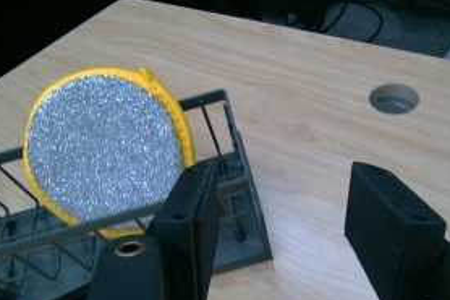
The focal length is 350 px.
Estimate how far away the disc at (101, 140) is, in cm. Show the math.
Real size ≈ 11.4 cm
Edge pixels: (22, 163), (185, 118)
Apparent size = √((185 − 22)² + (163 − 118)²) = 169 px
Distance = focal length × real size / apparent size = 350 × 11.4 / 169 = 23.6 cm
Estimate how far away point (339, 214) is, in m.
0.296
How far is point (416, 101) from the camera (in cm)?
37.1
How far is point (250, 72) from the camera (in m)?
0.444
